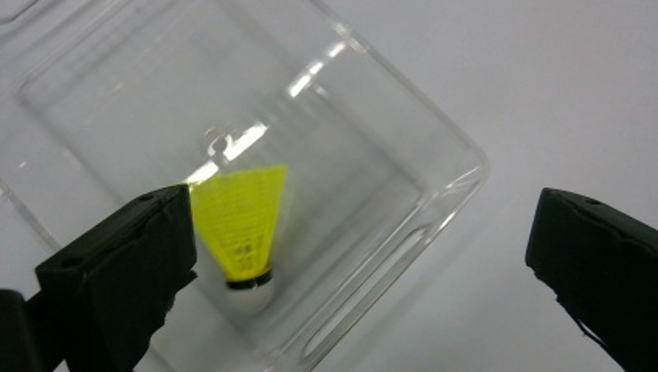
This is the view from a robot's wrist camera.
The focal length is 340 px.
1. Quick one: depth of the spot at 531,329?
21 centimetres
2. how far between the spot at 41,242 and the tray seen at 373,146
22 centimetres
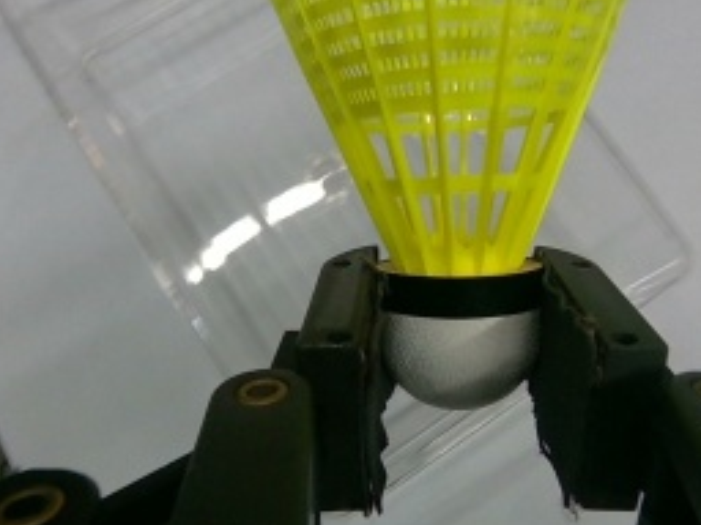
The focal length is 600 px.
3. Quick one: depth of the tray seen at 231,209?
29 centimetres
4. how far between the tray seen at 231,209 and the spot at 696,255
22 centimetres
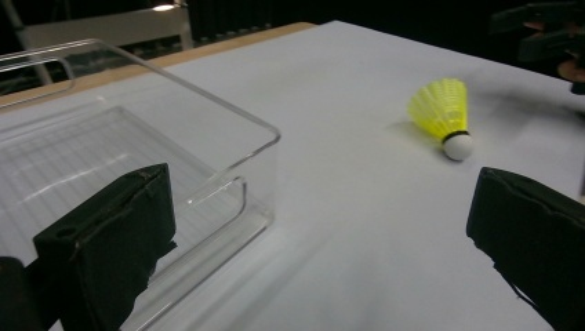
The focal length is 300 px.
5. Quick one: depth of the shuttlecock seen at 446,113?
31 centimetres
6. how far between the spot at 137,279 and the shuttlecock seen at 446,113
32 centimetres
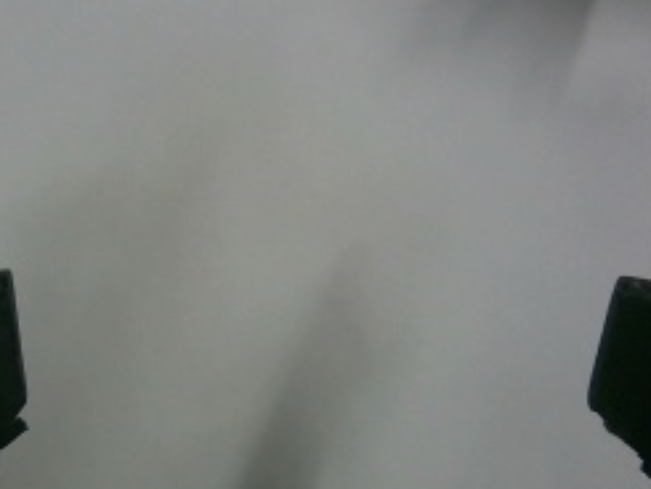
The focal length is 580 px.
7. Quick one: depth of the spot at 38,166?
20 centimetres
8. how far between the spot at 118,445 and the spot at 1,179
10 centimetres
